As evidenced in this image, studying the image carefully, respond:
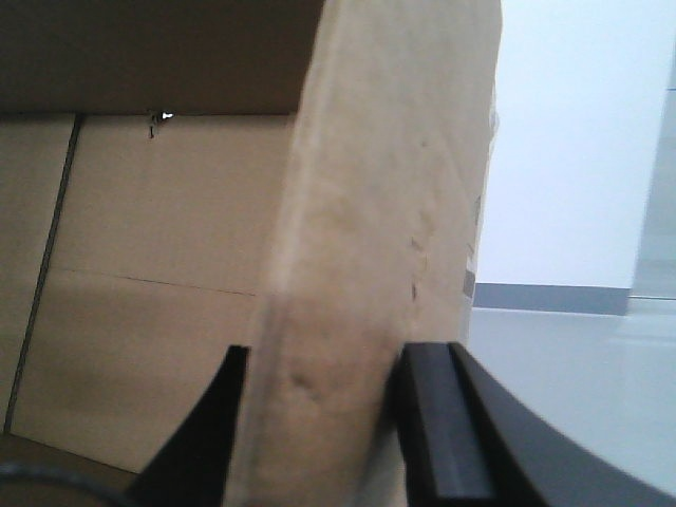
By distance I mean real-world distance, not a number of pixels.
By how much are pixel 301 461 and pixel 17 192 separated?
17.80 inches

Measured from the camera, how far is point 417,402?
91 mm

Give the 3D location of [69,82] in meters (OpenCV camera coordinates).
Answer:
(-0.189, -0.107, 0.377)

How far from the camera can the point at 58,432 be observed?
0.399 m

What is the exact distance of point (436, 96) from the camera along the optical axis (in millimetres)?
134

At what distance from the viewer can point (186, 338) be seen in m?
0.369

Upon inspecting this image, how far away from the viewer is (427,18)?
11.9 cm

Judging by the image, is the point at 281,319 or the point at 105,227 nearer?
the point at 281,319

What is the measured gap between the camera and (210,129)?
1.319 ft

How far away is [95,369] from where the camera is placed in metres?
0.393

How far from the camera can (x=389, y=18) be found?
0.329 feet

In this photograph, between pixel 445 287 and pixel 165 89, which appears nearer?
pixel 445 287

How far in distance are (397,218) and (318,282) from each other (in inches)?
1.46

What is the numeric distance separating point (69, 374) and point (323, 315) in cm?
39.2

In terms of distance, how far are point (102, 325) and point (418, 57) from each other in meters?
0.361

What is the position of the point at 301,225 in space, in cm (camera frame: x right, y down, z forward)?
(-0.5, -0.1, 7.8)

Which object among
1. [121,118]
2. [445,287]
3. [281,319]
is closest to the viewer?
[281,319]

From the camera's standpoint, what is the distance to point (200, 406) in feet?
0.309

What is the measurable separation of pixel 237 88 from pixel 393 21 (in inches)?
10.42

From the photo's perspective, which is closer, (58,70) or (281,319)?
(281,319)

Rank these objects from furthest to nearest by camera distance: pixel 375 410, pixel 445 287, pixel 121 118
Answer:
1. pixel 121 118
2. pixel 445 287
3. pixel 375 410

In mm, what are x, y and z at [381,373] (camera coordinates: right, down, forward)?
(9, 27, 102)

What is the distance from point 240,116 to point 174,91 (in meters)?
0.052
